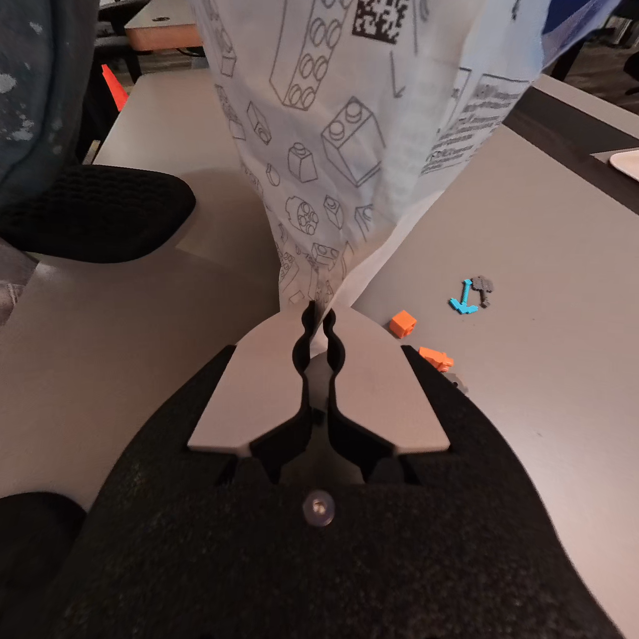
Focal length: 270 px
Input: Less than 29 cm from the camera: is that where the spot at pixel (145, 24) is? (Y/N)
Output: N
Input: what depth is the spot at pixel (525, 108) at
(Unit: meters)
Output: 0.41 m
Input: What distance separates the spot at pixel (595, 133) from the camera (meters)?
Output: 0.36 m
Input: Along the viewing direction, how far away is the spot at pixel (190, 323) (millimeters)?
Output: 199 mm
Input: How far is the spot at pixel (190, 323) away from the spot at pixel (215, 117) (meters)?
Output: 0.39 m
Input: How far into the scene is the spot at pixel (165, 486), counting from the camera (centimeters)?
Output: 6 cm
